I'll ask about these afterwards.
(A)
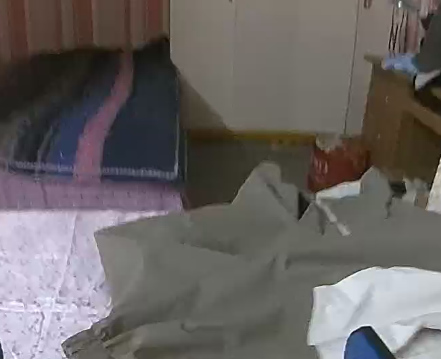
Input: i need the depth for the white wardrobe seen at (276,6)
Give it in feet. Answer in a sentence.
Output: The white wardrobe seen at (276,6) lies at roughly 8.0 feet from the camera.
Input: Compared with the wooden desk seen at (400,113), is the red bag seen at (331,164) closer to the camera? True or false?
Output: false
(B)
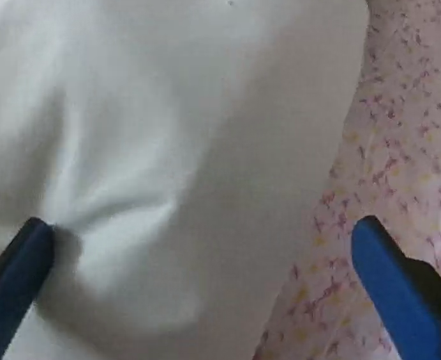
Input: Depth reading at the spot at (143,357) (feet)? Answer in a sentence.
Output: Seen from the camera, the spot at (143,357) lies at a depth of 0.3 feet.
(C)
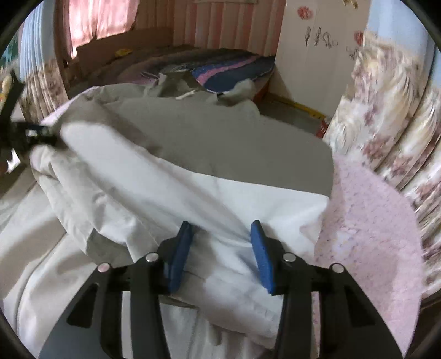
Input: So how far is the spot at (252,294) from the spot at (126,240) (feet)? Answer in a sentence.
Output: The straight-line distance between the spot at (252,294) and the spot at (126,240) is 0.3 feet.
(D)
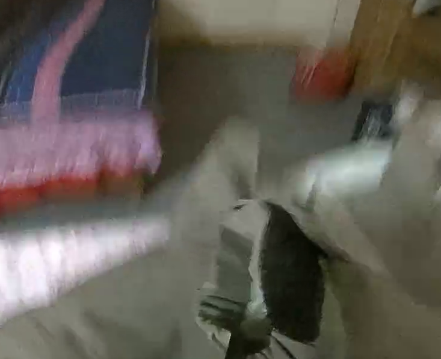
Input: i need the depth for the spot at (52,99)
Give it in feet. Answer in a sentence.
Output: The photo places the spot at (52,99) at a depth of 3.1 feet.
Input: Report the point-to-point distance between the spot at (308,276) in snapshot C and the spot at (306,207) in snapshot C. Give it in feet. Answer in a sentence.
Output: The spot at (306,207) in snapshot C lies at a distance from the spot at (308,276) in snapshot C of about 0.2 feet.
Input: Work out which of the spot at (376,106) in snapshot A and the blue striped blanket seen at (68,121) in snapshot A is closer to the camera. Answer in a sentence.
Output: Of the blue striped blanket seen at (68,121) in snapshot A and the spot at (376,106) in snapshot A, the one nearer the lens is the blue striped blanket seen at (68,121) in snapshot A.
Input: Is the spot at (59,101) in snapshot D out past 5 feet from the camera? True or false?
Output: false
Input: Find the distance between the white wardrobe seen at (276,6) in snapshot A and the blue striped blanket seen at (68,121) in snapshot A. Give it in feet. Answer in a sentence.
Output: The Euclidean distance from the white wardrobe seen at (276,6) in snapshot A to the blue striped blanket seen at (68,121) in snapshot A measures 5.3 feet.
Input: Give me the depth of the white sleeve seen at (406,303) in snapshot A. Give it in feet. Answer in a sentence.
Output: The camera sees the white sleeve seen at (406,303) in snapshot A at a depth of 1.0 feet.
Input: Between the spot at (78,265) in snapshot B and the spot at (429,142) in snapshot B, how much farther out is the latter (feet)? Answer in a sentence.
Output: Relative to the camera, the spot at (429,142) in snapshot B is deeper than the spot at (78,265) in snapshot B by 0.2 feet.
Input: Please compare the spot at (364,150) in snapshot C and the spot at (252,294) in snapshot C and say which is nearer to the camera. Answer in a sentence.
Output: Comparing the spot at (364,150) in snapshot C and the spot at (252,294) in snapshot C, the smaller distance from the camera belongs to the spot at (252,294) in snapshot C.
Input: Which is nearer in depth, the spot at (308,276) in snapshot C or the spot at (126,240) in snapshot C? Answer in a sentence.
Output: In the comparison between the spot at (308,276) in snapshot C and the spot at (126,240) in snapshot C, the closer to the camera is the spot at (308,276) in snapshot C.
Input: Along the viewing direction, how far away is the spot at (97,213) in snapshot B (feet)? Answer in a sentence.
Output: The camera is separated from the spot at (97,213) in snapshot B by 0.4 feet.
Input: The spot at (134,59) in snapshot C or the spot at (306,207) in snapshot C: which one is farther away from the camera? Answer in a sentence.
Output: Depth comparison of the spot at (134,59) in snapshot C and the spot at (306,207) in snapshot C: the farther is the spot at (134,59) in snapshot C.
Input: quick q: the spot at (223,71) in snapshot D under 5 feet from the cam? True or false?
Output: false
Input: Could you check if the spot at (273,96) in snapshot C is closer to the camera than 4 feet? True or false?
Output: false
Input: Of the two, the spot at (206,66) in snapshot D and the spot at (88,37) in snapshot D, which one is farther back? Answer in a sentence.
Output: Seen from the camera, of the spot at (206,66) in snapshot D and the spot at (88,37) in snapshot D the further one is the spot at (206,66) in snapshot D.
